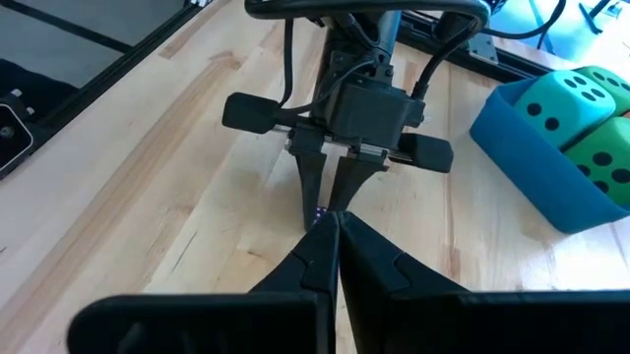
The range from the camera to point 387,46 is 9 inches.
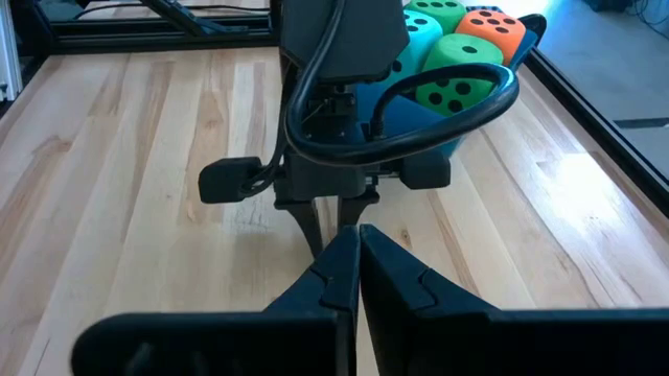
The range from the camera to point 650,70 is 84 inches.
